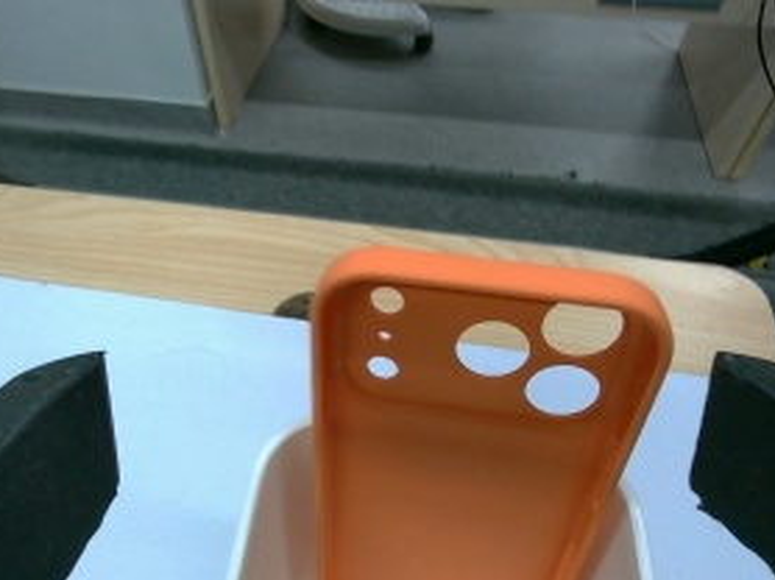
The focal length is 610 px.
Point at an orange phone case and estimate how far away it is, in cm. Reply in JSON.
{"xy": [469, 478], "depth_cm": 15.5}
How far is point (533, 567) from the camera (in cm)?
17.0
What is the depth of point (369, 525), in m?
0.174
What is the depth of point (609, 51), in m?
1.629
